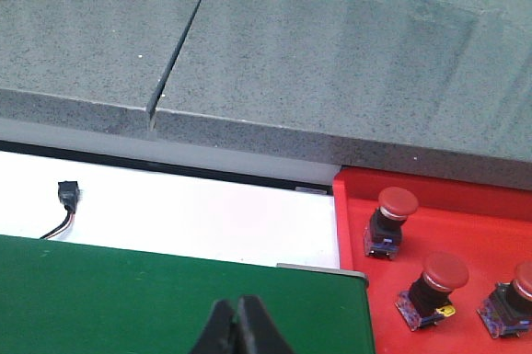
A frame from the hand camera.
<question>quick check: the red plastic tray at 458,353 left or right of the tool tip
(1) right
(2) left</question>
<answer>1</answer>
<question>How much does the wrist need to advance for the fingertips to be even with the red plastic tray at 458,353?
(1) 93.0cm
(2) 38.4cm
(3) 24.6cm
(4) 59.7cm</question>
<answer>3</answer>
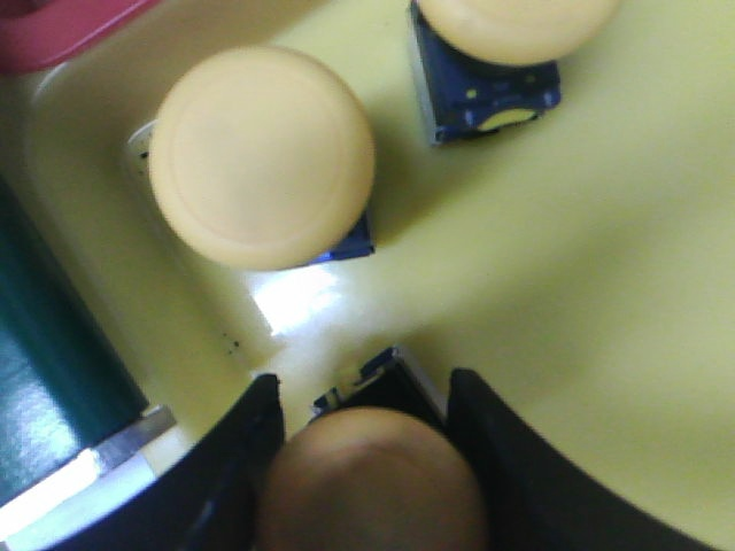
<question>quick check: the red tray at 56,24 left or right of the tool tip
(1) right
(2) left</question>
<answer>2</answer>
<question>How much does the wrist need to advance for the fingertips to be even with the yellow tray at 597,288?
(1) 12.1cm
(2) 1.2cm
(3) 2.6cm
(4) 5.6cm</question>
<answer>4</answer>
